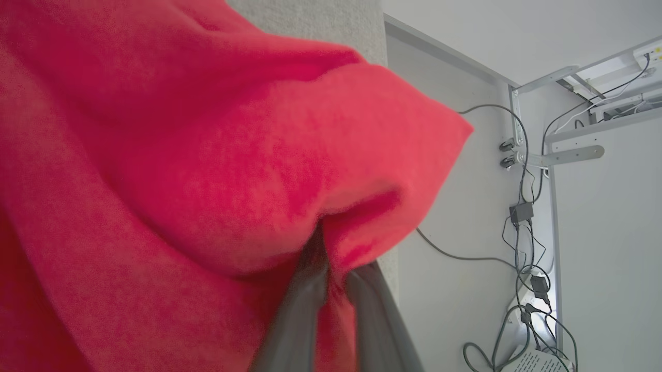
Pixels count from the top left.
Operator: In this picture, how far from the camera is the spot at pixel <421, 25>?
Robot: approximately 26 inches
Operator: how far is it the spot at pixel <272, 19> to the spot at pixel <421, 25>
Robot: approximately 25 inches
Operator: What's the range from the camera to the spot at pixel <285, 18>?
Robot: approximately 8 inches
Operator: I want to know how far the spot at pixel <272, 19> is from the camera.
Robot: approximately 8 inches
